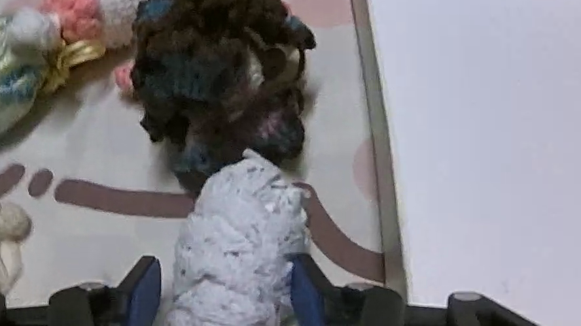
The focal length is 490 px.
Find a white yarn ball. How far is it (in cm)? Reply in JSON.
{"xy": [219, 325], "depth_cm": 12.5}
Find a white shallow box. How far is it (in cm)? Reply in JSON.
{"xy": [553, 72], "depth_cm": 21.9}
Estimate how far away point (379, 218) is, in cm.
19.0
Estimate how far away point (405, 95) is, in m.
0.22
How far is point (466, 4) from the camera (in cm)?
24.7
